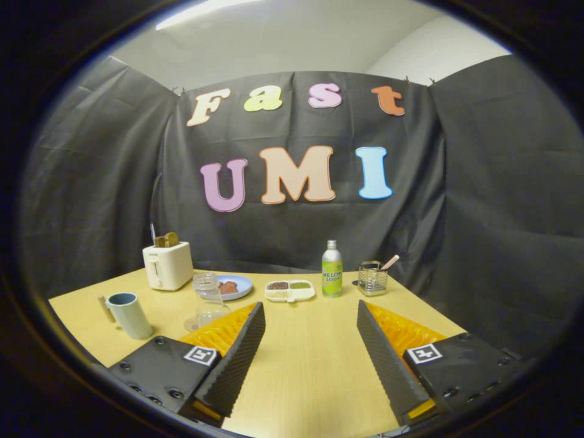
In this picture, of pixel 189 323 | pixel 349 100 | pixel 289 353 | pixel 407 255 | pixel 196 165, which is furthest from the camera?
pixel 196 165

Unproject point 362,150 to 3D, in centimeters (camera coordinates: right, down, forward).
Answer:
(33.6, -39.2, 88.9)

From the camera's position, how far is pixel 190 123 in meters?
1.109

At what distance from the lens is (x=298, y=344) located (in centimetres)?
31.3

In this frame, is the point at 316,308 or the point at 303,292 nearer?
the point at 316,308

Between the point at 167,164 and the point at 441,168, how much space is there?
1603mm

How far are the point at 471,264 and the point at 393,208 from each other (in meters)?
0.469

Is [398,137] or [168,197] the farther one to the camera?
[168,197]

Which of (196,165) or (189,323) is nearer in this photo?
(189,323)

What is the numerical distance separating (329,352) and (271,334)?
0.136 metres

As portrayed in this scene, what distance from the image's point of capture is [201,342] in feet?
0.269

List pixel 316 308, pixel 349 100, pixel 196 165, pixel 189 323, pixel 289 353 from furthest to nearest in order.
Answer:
pixel 196 165 > pixel 349 100 > pixel 316 308 > pixel 189 323 > pixel 289 353

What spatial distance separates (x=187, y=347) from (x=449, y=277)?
101.9 cm

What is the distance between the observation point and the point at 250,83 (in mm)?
1045

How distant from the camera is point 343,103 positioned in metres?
0.920

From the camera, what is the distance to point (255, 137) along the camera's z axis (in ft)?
3.302

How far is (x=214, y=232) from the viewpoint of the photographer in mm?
1045

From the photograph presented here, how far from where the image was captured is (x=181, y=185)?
42.91 inches

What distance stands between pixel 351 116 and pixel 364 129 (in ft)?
0.369

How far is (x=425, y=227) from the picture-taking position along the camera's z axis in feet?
2.553

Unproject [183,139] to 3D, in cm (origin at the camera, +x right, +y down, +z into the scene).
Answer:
(-75.0, -61.2, 110.6)

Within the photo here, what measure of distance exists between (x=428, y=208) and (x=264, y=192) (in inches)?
31.71

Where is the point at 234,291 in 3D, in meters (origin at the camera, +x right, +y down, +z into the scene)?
(-0.190, 0.261, 0.581)
